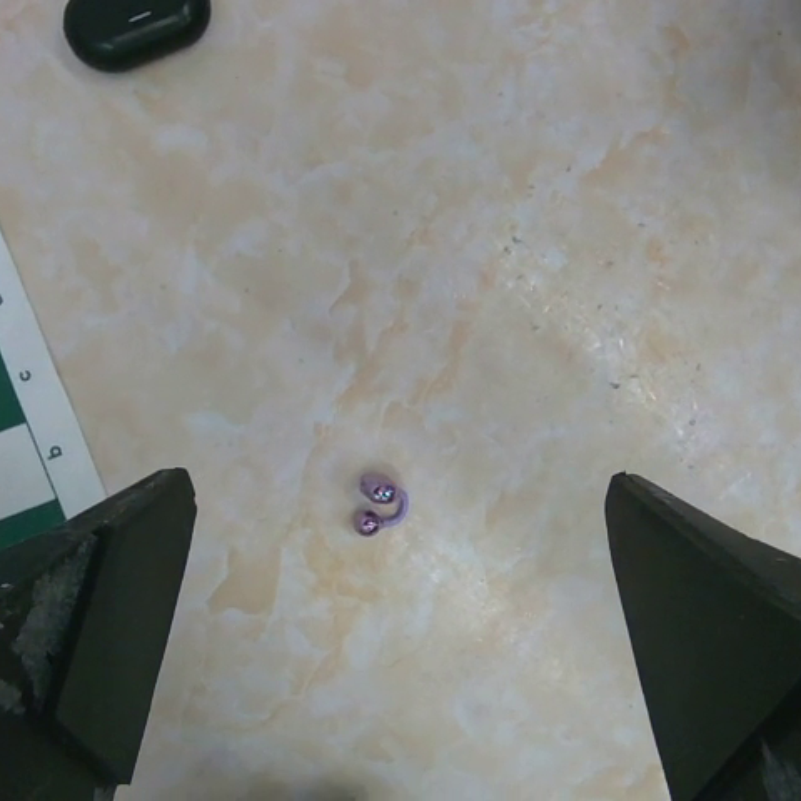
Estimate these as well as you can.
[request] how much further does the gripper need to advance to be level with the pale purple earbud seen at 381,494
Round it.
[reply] About 10 cm
